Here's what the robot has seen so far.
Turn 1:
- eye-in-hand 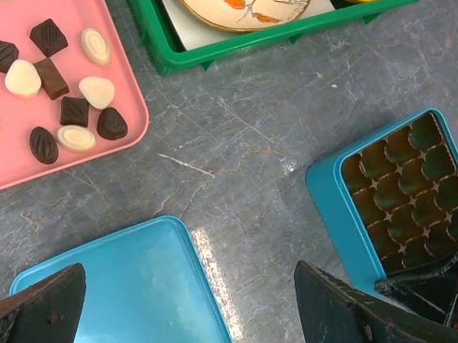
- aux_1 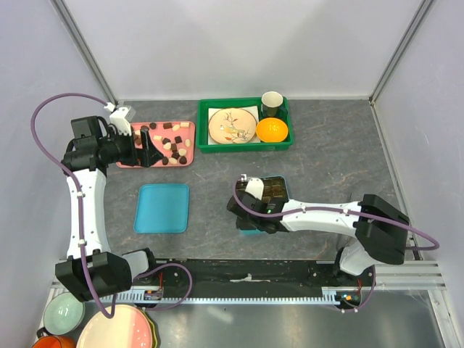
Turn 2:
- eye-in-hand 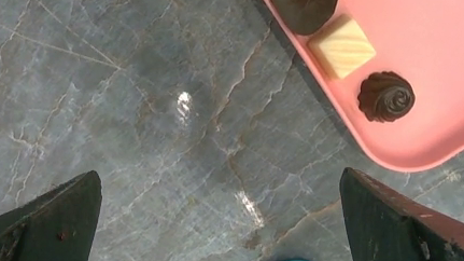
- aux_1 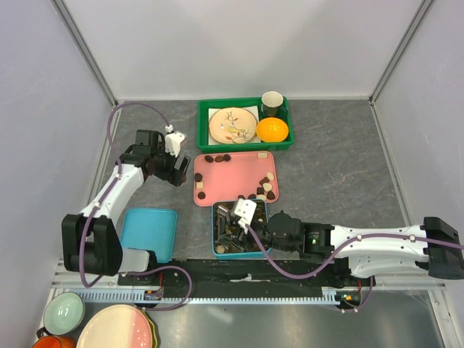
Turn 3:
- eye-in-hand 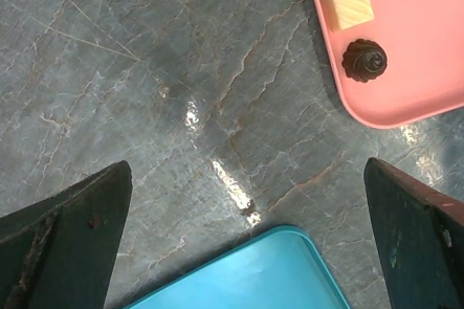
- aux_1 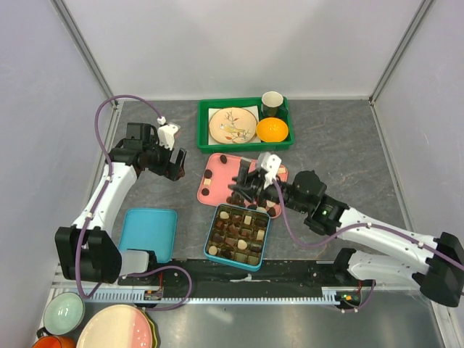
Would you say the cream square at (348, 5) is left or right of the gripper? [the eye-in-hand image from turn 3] Right.
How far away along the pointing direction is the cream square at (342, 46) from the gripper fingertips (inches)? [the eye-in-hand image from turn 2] 3.5 inches.
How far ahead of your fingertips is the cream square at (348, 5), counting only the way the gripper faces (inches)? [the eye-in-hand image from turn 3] 5.5 inches.
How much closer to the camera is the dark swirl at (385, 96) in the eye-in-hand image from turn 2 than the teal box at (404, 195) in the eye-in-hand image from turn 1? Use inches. 8.7 inches.
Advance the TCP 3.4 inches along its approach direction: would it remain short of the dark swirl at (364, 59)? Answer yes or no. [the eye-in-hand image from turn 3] Yes.
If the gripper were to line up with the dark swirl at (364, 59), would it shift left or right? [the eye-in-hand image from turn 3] Right.
